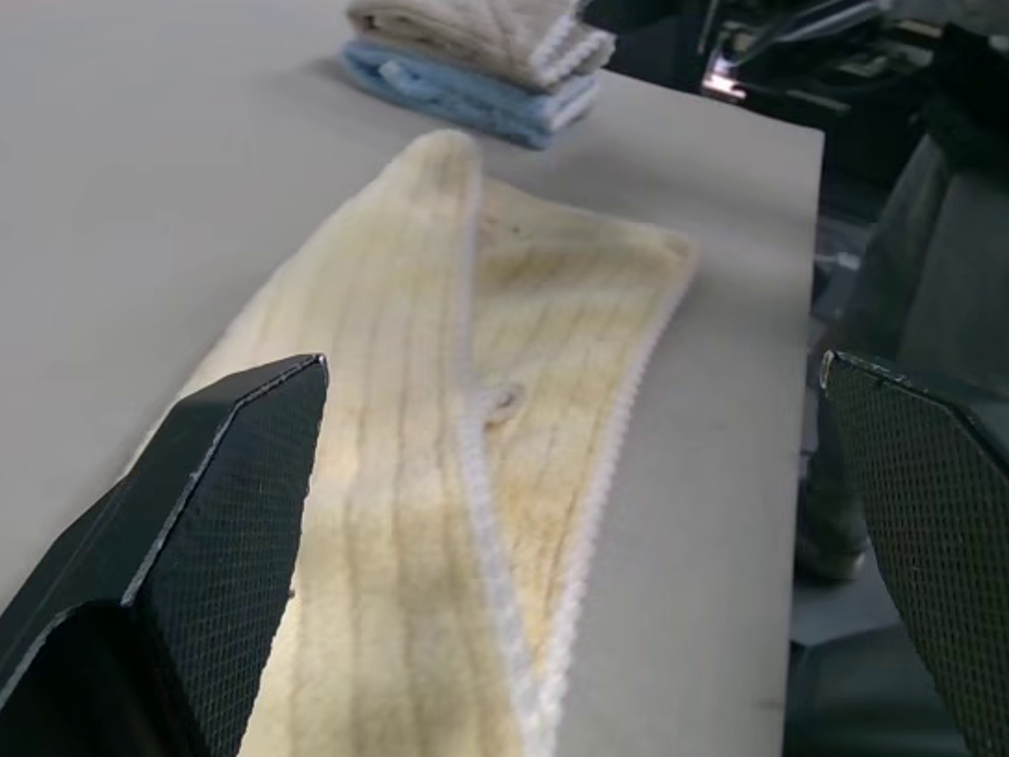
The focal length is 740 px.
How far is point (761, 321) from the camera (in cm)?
34.7
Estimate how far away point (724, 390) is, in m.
0.29
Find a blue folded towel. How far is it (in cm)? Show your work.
Pixel: (457, 88)
Edges: (348, 75), (582, 115)
Size in the image = sqrt((582 - 348)^2 + (115 - 75)^2) = 237 px
Real size ≈ 16.8 cm
Depth = focal length * real size / size in the image = 740 * 16.8 / 237 = 52.5 cm
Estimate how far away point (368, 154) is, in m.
0.43
